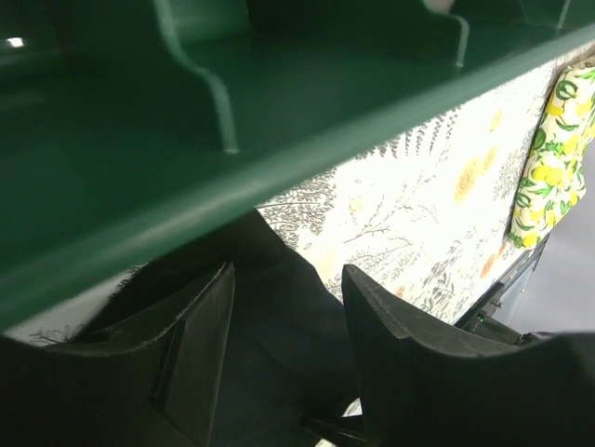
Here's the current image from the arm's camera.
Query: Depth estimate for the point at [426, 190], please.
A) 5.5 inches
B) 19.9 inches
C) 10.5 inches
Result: C
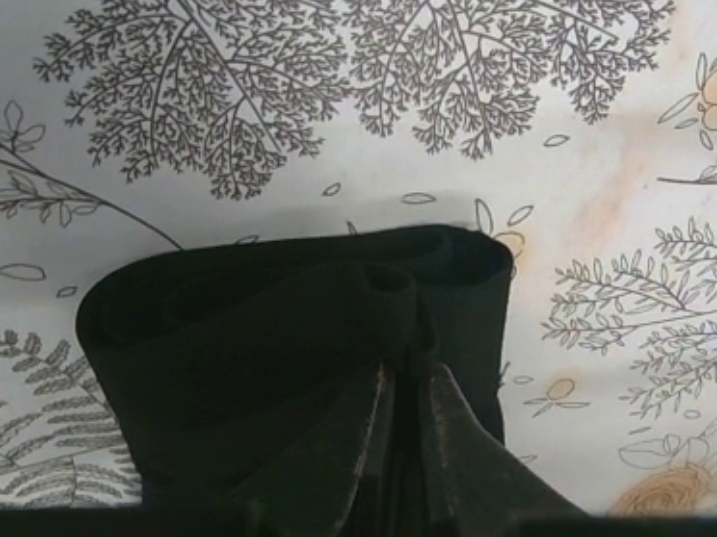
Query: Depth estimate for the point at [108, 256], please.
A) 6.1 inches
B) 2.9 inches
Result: A
